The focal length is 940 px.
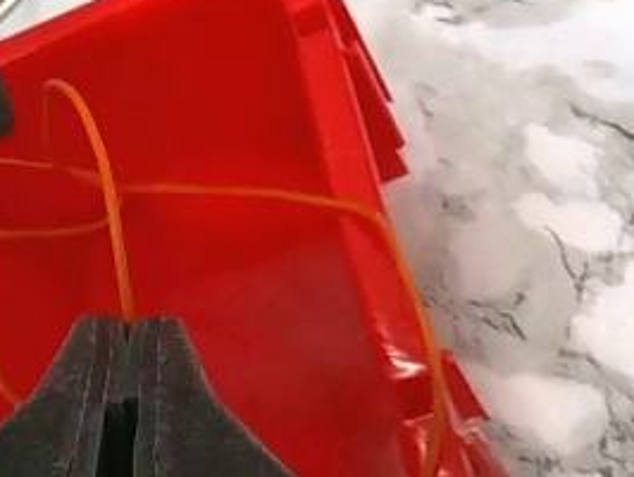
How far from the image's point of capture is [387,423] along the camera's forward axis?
0.248m

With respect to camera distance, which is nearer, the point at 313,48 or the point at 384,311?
the point at 384,311

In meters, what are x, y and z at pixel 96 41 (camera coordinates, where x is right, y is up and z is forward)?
(-0.057, 0.051, 0.236)

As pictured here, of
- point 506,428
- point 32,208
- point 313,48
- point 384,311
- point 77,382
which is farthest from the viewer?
point 32,208

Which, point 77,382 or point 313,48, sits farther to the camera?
point 313,48

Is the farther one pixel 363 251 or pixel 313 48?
pixel 313 48

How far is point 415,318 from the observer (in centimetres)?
17.7

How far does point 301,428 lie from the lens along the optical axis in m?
0.255

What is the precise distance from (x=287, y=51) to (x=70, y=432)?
17.5 centimetres

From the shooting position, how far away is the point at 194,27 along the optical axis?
0.238 m

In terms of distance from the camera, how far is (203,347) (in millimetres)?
274

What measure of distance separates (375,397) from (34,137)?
118mm

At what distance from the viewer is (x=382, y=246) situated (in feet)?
0.605

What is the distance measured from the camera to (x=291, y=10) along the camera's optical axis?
0.212 m

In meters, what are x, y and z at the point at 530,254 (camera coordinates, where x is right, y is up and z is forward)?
(0.055, -0.004, 0.258)

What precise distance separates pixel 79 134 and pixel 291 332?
83 mm

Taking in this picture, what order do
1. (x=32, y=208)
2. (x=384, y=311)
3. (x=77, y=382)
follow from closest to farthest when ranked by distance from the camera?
1. (x=77, y=382)
2. (x=384, y=311)
3. (x=32, y=208)

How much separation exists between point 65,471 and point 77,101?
0.586 feet

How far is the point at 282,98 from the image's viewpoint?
0.272 meters

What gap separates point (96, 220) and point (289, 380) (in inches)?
3.23

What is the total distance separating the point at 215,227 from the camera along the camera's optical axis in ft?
0.944

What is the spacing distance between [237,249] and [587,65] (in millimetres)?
112

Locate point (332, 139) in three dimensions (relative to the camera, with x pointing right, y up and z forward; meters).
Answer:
(0.003, 0.021, 0.196)
